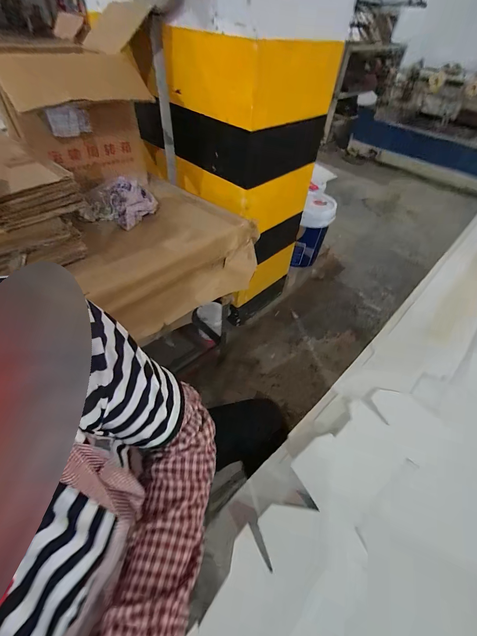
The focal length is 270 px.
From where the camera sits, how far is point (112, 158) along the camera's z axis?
977mm

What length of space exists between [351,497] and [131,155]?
47.43 inches

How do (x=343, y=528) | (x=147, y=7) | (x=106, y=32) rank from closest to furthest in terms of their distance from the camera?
(x=343, y=528) → (x=147, y=7) → (x=106, y=32)

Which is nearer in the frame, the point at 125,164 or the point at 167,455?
the point at 167,455

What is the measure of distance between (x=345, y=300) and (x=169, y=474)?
191.5 cm

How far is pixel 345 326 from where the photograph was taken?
1.900 m

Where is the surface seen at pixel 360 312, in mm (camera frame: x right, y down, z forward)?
(856, -39, 1923)

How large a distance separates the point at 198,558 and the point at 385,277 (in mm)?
2493

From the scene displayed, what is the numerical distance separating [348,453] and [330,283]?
1719 millimetres

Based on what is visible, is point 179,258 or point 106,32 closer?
point 179,258

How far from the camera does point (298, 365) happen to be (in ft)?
5.045

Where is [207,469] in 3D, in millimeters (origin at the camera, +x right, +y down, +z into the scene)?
(-37, 182, 329)

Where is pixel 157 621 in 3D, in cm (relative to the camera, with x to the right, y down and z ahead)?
(-6.5, 24.5, 22.2)

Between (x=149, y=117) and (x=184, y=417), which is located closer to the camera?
(x=184, y=417)

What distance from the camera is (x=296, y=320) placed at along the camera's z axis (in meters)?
1.790

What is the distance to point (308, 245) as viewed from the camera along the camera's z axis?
1762 millimetres

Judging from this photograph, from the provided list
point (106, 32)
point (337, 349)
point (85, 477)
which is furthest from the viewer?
point (337, 349)

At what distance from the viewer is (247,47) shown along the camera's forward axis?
0.762 meters

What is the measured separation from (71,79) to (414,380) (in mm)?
1260

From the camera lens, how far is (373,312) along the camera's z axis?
1.891 m

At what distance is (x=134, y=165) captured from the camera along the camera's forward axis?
3.365 ft

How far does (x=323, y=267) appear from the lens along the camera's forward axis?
211.6cm

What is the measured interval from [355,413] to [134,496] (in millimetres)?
482
